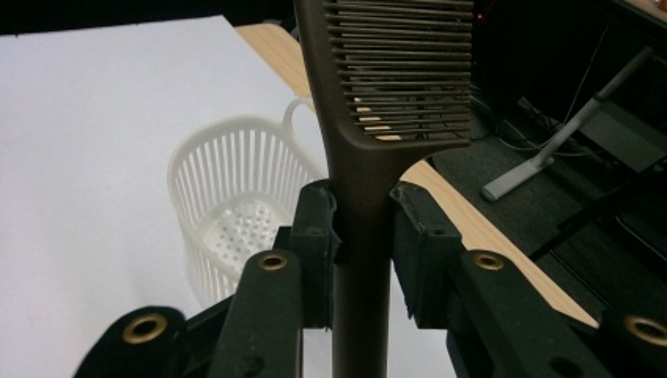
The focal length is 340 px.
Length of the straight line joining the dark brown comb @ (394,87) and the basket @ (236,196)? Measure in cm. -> 23 centimetres
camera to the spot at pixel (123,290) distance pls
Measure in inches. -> 10 inches
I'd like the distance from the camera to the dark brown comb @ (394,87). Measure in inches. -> 4 inches
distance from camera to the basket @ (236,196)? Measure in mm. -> 296 millimetres
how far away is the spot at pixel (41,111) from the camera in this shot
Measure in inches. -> 13 inches
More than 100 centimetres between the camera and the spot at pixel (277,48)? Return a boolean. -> false
